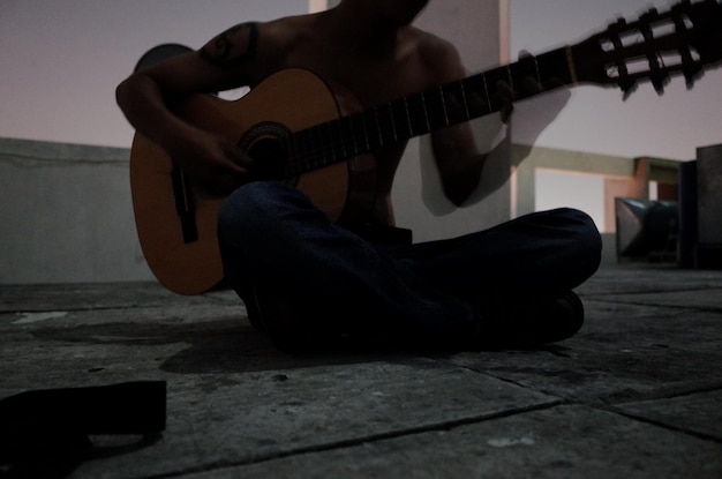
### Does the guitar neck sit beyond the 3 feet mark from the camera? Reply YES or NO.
YES

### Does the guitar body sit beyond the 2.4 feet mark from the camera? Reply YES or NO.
YES

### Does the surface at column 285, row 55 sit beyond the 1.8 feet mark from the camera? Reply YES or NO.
YES

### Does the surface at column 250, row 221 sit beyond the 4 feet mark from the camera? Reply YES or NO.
NO

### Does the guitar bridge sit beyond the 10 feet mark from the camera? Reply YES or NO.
NO

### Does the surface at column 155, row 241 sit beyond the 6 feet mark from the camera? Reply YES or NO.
NO

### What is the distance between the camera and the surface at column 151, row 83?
4.6 feet

